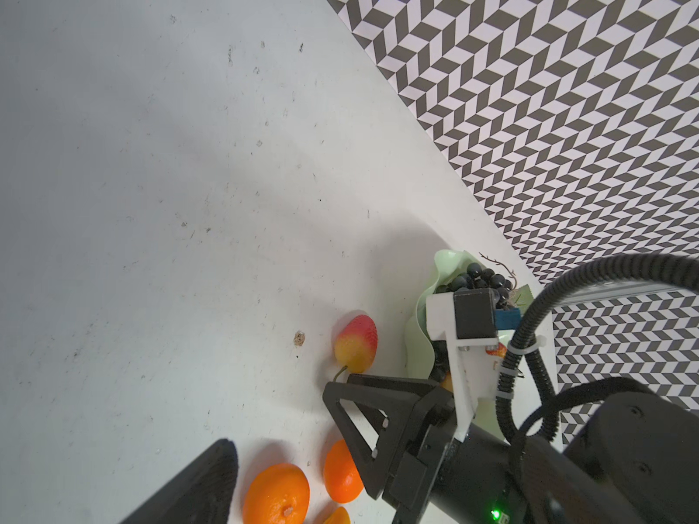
(1) Tell me whether the surface at (315,358) is closer to the camera than the fruit bowl at pixel (445,263). True or false?
Solution: true
(2) Tell me whether the surface at (450,103) is closer to the camera than the surface at (413,278). True or false?
Solution: false
(3) Tell me whether the surface at (585,160) is closer to the camera than the surface at (124,112). True or false?
Solution: false
(4) How far off is the surface at (175,123) from whoever took this picture?
Solution: 21.6 cm.
(5) does the surface at (286,455) exceed 32 cm in distance from the camera
True or false?
Solution: false
